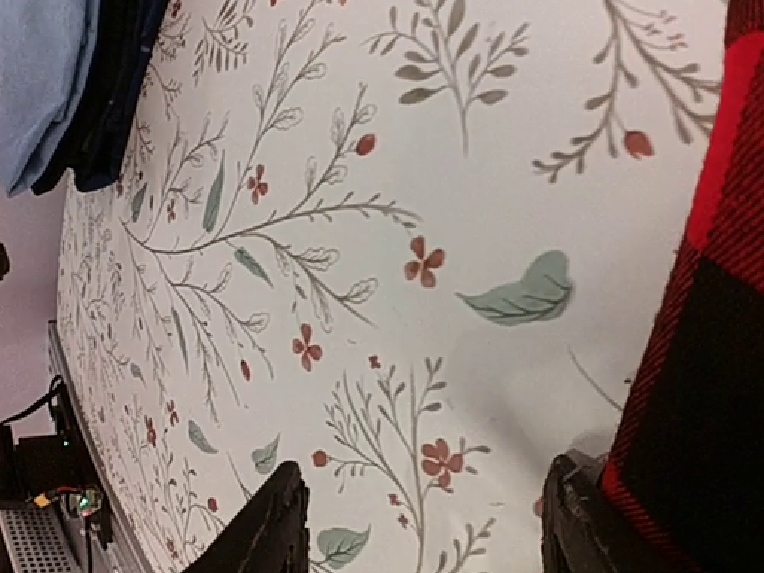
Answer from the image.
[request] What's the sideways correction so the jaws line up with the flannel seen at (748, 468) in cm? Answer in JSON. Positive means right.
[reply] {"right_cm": 4.9}
